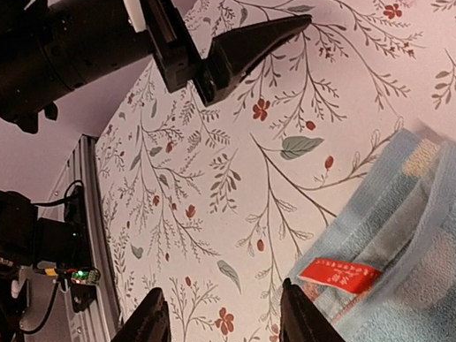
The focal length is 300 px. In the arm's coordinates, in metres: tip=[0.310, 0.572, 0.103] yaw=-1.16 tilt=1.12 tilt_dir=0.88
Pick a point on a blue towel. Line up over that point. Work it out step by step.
Blue towel: at (432, 317)
Where the gripper would land: (317, 291)
Error right in the image ≈ 0.057 m
Error up in the image ≈ -0.022 m
Image right, in the arm's axes = (cos(yaw), sin(yaw)) = (cos(-1.16), sin(-1.16)) = (0.399, -0.917)
Image up, in the arm's axes = (-sin(yaw), cos(yaw)) = (0.917, 0.399)
Move = error right × image right + error up × image up = 0.057 × (0.399, -0.917) + (-0.022) × (0.917, 0.399) = (0.003, -0.061) m
New position = tip + move = (0.310, 0.572) + (0.003, -0.061) = (0.313, 0.511) m
Length of the move = √(0.003² + (-0.061)²) = 0.061 m
Already lined up (within 0.02 m)? 0.061 ≥ 0.02, so no
